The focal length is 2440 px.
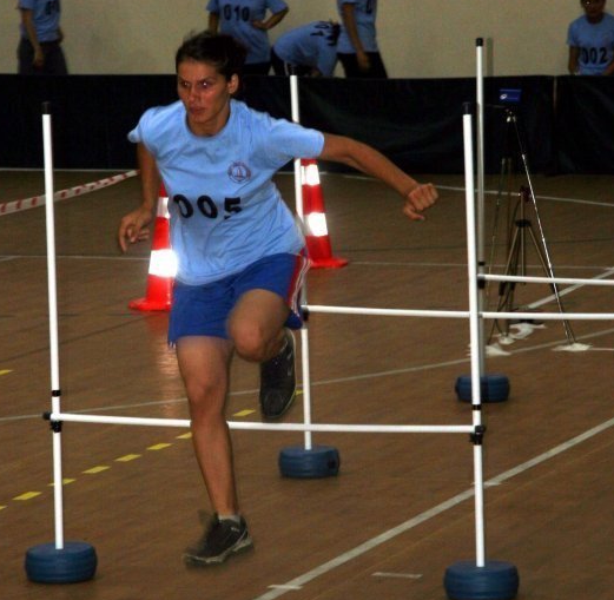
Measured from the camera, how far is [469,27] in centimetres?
3242

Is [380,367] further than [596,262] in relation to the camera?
No

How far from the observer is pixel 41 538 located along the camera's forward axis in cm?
980

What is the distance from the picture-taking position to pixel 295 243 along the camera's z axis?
29.9 ft

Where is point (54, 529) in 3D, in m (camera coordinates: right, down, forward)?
(-0.99, 0.90, 9.61)

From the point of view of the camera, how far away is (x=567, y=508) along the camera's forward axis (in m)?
10.1

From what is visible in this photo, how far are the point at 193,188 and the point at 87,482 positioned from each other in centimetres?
267

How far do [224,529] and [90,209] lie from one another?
58.0 feet

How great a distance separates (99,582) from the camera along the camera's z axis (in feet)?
29.4

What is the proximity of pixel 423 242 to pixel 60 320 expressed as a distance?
5549 millimetres

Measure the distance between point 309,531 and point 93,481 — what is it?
1588 mm

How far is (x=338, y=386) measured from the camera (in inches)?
546

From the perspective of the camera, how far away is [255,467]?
1144 centimetres

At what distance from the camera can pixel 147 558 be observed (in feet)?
30.8

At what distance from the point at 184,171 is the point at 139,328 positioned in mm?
7945

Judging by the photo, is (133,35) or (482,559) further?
(133,35)

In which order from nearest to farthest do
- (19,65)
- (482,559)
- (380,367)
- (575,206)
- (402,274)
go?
(482,559) → (380,367) → (402,274) → (575,206) → (19,65)

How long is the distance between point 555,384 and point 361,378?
1188mm

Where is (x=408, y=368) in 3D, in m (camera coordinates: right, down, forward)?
(0.61, 0.41, 14.57)

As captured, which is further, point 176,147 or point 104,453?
point 104,453

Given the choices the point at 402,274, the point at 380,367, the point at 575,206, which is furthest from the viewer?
the point at 575,206

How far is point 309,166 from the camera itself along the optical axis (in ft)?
60.7

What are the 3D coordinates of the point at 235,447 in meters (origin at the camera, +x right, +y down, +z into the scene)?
(-0.35, 0.73, 12.05)
